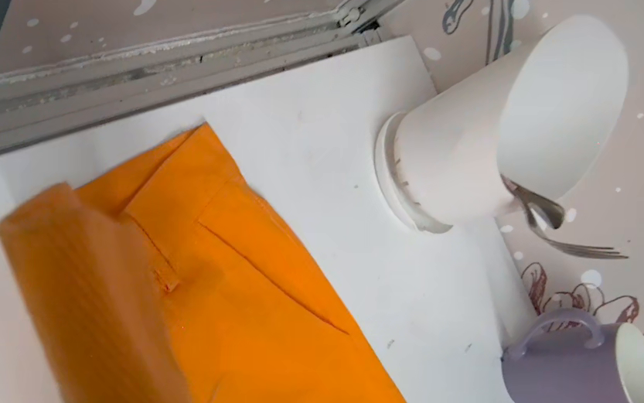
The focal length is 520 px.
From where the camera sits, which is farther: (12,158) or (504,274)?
(504,274)

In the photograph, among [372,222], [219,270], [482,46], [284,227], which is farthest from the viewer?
[482,46]

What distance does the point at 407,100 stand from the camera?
1.963ft

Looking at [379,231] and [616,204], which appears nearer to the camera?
[379,231]

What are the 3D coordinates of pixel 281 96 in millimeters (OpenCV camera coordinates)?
(-38, -85, 454)

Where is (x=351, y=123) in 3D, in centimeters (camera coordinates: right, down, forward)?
(2.2, -6.9, 51.5)

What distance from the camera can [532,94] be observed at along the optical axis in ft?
1.65

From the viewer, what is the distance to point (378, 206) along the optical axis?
51.0cm

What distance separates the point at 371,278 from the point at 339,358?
0.280 ft

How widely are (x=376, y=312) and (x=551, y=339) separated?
0.19m

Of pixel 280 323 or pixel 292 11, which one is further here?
pixel 292 11

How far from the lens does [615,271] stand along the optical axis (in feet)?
2.06

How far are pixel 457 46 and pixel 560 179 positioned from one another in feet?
0.65

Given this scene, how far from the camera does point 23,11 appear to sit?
0.902ft

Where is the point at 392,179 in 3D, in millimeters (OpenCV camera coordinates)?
(57, -19, 508)

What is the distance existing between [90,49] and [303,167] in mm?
195

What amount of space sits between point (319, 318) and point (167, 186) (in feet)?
0.49

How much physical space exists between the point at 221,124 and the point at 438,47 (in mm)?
330

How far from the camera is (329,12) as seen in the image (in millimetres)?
622

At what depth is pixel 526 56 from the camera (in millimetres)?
436

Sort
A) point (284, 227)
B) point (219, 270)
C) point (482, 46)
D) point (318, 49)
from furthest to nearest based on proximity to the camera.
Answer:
point (482, 46)
point (318, 49)
point (284, 227)
point (219, 270)

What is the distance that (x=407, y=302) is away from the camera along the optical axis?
501 mm

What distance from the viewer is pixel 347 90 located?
526 millimetres
